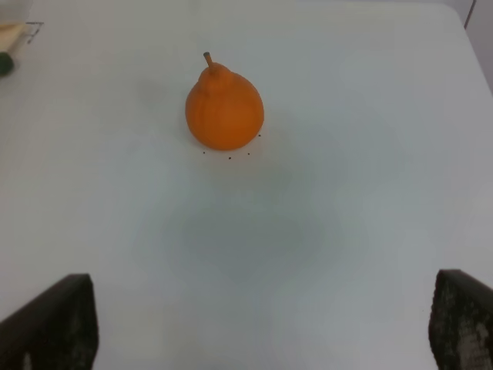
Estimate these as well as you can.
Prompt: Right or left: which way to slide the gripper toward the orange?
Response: Left

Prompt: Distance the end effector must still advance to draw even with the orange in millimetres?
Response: About 348 millimetres

